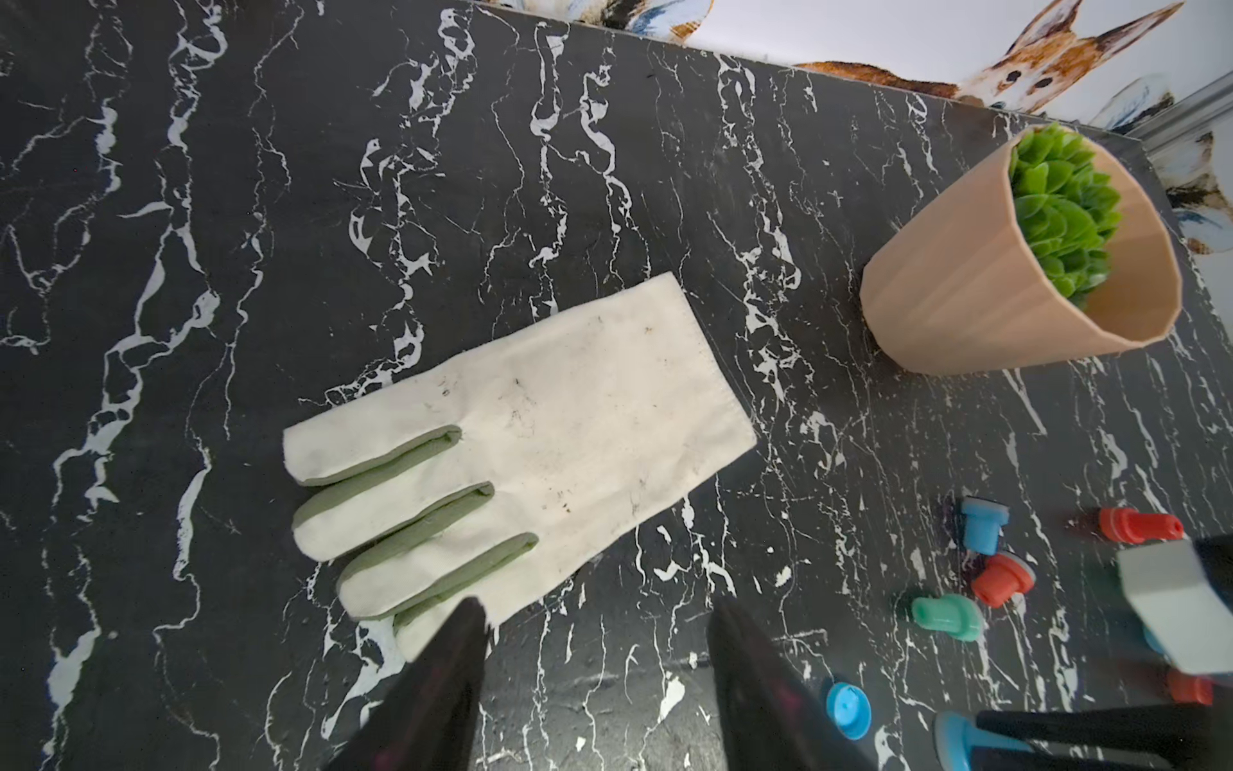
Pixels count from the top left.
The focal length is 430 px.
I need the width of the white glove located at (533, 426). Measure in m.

Maybe 0.135 m.

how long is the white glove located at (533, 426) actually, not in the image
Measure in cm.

About 25.5 cm, I think.

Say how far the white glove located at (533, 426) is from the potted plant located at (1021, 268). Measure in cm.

Looks like 28.3 cm.

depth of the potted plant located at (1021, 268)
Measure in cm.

The camera is 23.5 cm from the potted plant located at (1021, 268).

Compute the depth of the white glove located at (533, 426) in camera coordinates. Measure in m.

The white glove located at (533, 426) sits about 0.254 m away.

